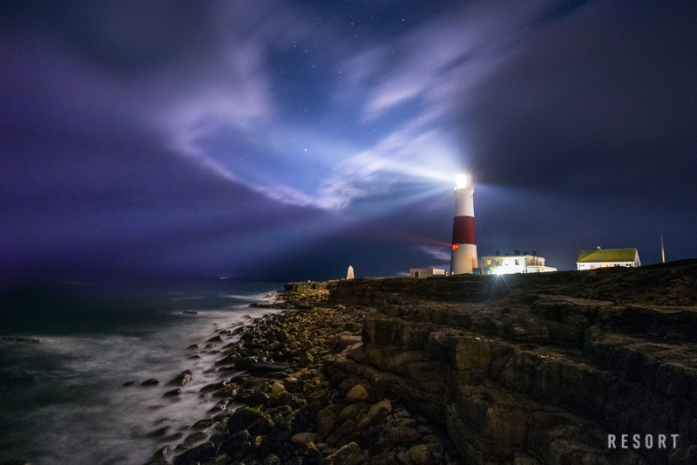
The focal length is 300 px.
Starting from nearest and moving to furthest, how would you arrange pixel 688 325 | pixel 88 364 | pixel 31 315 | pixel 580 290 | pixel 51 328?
1. pixel 688 325
2. pixel 580 290
3. pixel 88 364
4. pixel 51 328
5. pixel 31 315

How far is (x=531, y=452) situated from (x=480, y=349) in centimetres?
210

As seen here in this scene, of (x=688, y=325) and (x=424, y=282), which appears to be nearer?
(x=688, y=325)

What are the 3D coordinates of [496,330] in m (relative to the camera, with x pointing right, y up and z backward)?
(3.64, -2.41, -7.35)

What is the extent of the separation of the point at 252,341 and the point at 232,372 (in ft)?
18.1

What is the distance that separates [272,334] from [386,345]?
45.9 feet

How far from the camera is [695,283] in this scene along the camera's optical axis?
613 centimetres

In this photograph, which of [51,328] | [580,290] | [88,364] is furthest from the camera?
[51,328]

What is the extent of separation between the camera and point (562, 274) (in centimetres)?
947

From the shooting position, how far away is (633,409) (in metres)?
4.18

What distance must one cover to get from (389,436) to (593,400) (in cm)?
399

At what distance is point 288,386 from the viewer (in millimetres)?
10812

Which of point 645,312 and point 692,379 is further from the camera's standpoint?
point 645,312

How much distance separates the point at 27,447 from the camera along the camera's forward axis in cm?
920

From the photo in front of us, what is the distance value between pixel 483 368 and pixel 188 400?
11.1m

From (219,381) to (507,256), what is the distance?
35403 mm

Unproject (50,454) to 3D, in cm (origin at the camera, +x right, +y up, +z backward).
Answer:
(-875, -652, -874)

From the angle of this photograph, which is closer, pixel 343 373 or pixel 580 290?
pixel 580 290

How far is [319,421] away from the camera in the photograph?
7.66 meters

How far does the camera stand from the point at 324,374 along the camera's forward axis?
36.8ft

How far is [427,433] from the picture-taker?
6652mm

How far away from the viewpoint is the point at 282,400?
9758mm

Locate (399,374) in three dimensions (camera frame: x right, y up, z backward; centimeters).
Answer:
(144, -402, -845)
